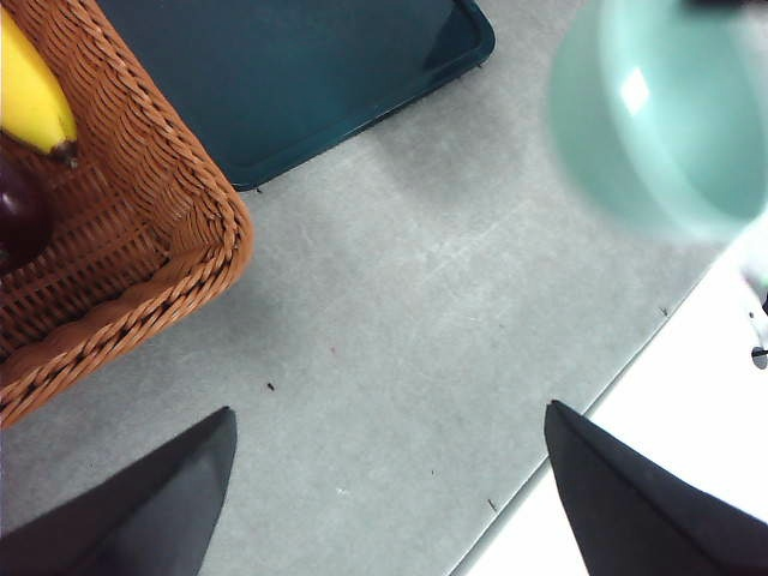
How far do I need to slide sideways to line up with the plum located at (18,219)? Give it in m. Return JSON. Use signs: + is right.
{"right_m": -0.165}
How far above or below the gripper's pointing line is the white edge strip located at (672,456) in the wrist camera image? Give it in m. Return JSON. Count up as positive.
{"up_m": -0.189}
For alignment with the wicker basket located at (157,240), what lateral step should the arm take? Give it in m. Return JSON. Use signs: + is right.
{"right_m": -0.131}
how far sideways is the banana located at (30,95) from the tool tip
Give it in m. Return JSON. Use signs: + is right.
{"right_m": -0.172}
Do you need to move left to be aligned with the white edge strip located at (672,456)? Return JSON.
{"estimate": false}
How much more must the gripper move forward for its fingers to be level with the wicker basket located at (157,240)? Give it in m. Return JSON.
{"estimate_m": 0.187}
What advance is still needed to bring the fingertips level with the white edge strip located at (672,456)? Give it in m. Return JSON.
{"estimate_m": 0.233}
